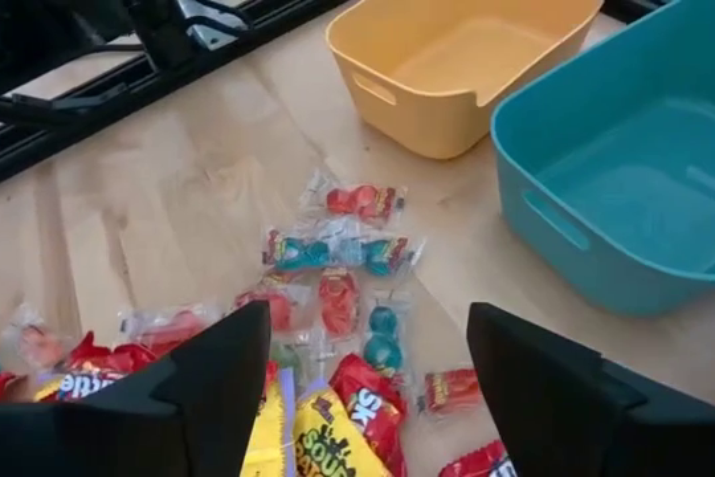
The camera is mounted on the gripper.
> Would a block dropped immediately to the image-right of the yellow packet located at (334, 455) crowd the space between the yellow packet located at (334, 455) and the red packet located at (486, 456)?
Yes.
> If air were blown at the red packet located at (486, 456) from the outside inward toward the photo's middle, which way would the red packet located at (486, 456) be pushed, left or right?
Left.
